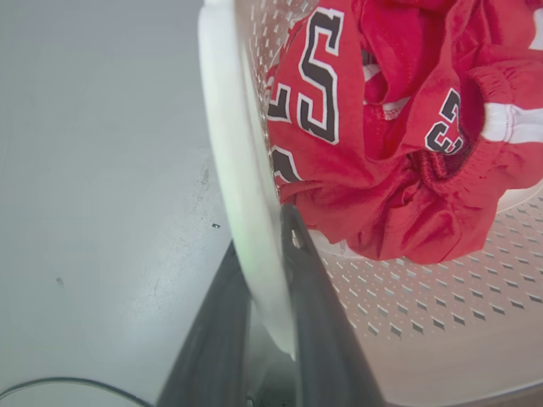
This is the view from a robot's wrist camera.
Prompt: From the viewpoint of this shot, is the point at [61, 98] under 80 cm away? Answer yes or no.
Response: yes

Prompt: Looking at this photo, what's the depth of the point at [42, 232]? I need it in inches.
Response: 14.7 in

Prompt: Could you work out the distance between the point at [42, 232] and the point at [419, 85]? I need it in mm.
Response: 467 mm

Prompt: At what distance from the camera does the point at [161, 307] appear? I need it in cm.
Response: 37.8 cm

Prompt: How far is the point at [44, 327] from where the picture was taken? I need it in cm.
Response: 38.9 cm

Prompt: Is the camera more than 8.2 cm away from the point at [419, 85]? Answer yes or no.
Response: yes

